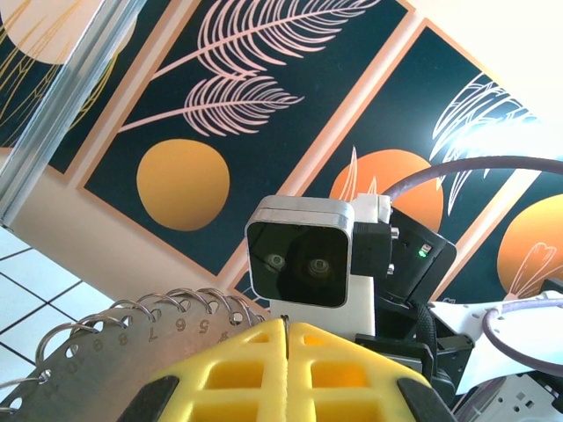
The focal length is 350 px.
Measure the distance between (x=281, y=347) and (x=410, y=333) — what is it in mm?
190

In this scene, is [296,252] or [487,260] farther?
[487,260]

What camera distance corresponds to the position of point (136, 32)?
2.021 feet

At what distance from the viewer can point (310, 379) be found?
0.065 m

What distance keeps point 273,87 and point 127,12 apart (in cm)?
28.0

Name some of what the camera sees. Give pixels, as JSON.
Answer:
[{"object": "keyring", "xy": [54, 330]}]

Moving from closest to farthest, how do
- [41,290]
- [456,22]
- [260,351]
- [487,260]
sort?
[260,351] < [41,290] < [456,22] < [487,260]

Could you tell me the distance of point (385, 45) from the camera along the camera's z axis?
24.49 inches

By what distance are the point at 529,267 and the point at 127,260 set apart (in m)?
0.808

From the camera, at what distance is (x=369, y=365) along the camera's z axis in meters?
0.068

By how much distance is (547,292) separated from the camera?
0.361 meters

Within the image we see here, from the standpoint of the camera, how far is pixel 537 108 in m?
0.643

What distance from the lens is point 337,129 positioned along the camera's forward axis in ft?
2.130

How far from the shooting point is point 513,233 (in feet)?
2.255

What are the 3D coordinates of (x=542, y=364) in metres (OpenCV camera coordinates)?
(0.221, 0.128, 0.291)

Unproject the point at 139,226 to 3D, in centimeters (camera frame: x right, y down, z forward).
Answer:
(-27.4, 2.6, 67.8)

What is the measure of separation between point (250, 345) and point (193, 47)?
0.653m

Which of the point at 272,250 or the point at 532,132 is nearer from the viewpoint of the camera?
the point at 272,250
